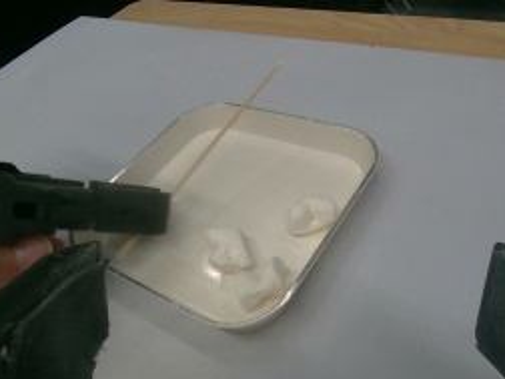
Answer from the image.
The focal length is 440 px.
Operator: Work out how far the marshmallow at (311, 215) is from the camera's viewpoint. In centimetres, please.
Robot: 24.0
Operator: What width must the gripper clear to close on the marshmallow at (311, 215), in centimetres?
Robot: 2.7
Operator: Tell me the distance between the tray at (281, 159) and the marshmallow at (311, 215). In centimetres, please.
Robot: 6.3
